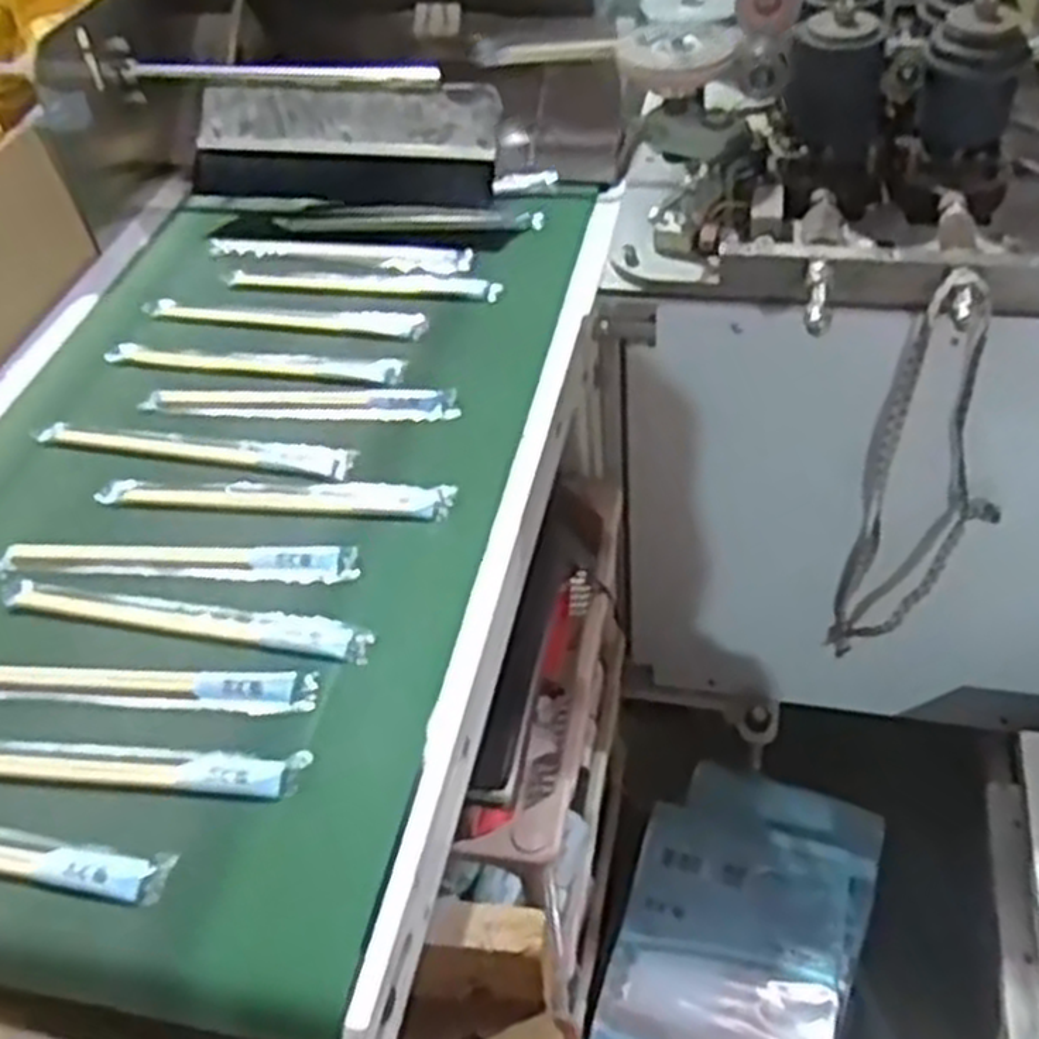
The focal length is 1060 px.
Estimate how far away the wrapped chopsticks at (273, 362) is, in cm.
76.4
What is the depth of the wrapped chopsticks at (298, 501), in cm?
66.4
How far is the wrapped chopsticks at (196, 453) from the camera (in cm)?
70.6
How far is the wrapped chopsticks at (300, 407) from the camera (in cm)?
73.1
